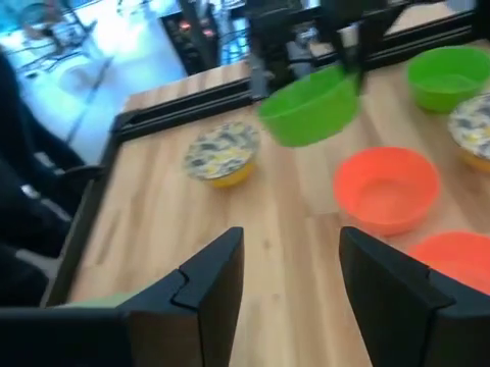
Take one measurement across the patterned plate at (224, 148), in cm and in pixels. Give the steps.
True size: about 12.4 cm
Opposite edges: (184, 166), (258, 136)
Apparent size = sqrt((258 - 184)^2 + (166 - 136)^2) = 80 px
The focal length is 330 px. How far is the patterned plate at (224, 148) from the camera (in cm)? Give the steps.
Depth = focal length * true size / apparent size = 330 * 12.4 / 80 = 51.1 cm
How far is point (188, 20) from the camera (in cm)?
206.8
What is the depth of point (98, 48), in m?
3.860
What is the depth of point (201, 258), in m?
0.081
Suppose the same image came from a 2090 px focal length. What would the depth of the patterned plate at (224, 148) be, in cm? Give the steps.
Depth = focal length * true size / apparent size = 2090 * 12.4 / 80 = 323.9 cm
